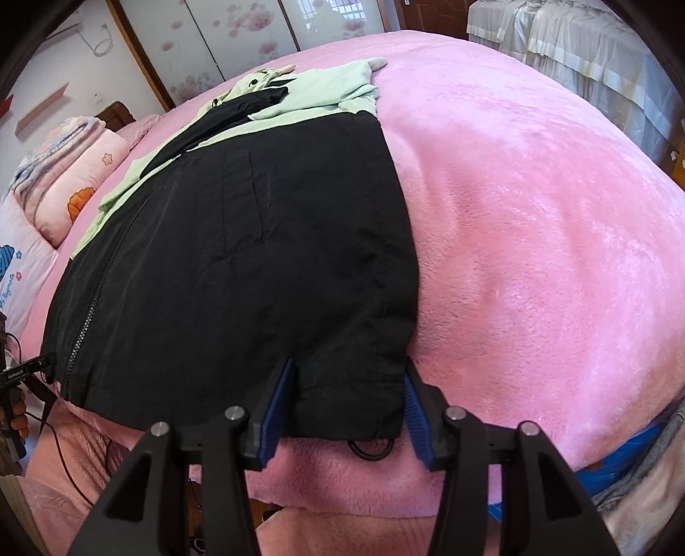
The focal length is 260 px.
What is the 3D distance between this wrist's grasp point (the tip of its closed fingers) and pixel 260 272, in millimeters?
65

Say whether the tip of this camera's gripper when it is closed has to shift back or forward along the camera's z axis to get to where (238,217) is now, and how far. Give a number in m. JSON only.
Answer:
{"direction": "forward", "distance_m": 0.028}

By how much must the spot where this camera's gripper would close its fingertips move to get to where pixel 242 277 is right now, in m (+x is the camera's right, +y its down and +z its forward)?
(-0.055, -0.045, 0.003)

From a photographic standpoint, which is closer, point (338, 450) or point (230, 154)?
point (338, 450)

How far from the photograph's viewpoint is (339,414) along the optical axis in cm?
9.4

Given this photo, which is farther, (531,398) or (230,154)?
(230,154)

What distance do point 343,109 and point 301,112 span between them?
55mm

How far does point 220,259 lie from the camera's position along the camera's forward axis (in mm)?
144

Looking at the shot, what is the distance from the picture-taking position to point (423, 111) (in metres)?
0.189

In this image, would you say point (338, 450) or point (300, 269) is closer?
point (338, 450)

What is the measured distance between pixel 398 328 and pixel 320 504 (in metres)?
0.090

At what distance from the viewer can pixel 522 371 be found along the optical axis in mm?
85

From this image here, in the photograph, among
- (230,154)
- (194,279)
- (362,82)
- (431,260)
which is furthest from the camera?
(362,82)

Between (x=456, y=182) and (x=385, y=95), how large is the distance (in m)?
0.178

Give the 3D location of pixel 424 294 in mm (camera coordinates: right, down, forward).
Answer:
(36, 0, 113)

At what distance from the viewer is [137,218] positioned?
9.08 inches

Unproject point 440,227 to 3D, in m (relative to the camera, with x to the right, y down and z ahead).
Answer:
(0.051, -0.035, 0.128)

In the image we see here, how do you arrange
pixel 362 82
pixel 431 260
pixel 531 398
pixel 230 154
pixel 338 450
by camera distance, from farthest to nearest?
pixel 362 82
pixel 230 154
pixel 431 260
pixel 338 450
pixel 531 398

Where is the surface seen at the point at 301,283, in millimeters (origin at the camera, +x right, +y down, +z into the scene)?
(-19, -5, 121)

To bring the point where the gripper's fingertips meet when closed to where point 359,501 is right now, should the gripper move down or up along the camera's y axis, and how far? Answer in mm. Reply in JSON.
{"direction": "down", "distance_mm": 52}

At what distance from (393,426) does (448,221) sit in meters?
0.105

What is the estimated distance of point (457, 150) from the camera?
0.152m

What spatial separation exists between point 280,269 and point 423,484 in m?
0.118

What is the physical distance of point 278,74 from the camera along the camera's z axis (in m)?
0.414

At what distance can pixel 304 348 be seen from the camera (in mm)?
113

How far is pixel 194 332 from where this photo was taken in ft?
0.417
